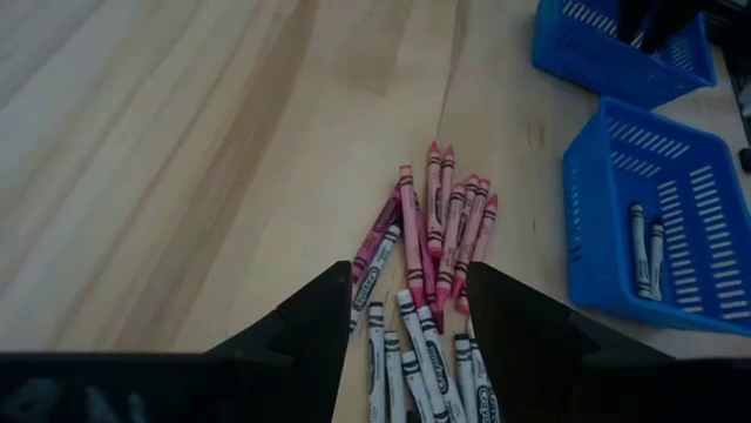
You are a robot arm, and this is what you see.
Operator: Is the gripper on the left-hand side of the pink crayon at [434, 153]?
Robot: Yes
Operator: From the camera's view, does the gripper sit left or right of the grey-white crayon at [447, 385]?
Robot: left
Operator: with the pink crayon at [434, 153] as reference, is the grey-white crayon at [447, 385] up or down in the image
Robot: down
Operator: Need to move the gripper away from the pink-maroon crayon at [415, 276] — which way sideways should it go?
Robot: left
